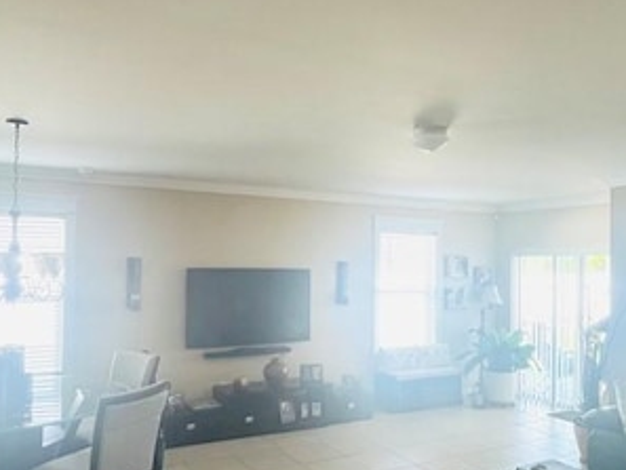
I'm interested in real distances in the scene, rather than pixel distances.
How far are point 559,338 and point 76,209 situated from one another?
5.87 m

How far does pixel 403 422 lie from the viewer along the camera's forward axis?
20.0ft

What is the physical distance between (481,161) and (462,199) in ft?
8.43

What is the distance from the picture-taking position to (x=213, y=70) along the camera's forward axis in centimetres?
258

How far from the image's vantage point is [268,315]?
6065 mm

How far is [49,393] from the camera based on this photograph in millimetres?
4567

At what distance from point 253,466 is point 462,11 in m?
4.03

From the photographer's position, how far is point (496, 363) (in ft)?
22.8

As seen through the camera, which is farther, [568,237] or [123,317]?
[568,237]

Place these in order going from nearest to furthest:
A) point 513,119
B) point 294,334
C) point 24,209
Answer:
point 513,119 < point 24,209 < point 294,334

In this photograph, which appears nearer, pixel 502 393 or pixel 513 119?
pixel 513 119

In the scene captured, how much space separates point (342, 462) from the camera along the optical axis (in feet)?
15.8

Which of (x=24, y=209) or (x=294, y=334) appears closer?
(x=24, y=209)

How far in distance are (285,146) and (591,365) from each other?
3755 millimetres

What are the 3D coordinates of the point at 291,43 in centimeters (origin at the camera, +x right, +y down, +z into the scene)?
(-9, -76, 226)

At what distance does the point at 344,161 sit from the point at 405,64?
2258mm

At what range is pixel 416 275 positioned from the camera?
7.24 m

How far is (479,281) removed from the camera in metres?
7.47

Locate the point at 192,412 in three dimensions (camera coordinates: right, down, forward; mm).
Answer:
(-1172, 1736, 5325)

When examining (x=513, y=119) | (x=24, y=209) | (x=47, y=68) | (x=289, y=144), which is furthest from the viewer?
(x=24, y=209)

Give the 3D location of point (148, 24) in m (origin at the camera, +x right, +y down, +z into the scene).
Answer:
(-0.61, -0.78, 2.10)

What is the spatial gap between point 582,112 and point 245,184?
353 cm

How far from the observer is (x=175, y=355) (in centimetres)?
569
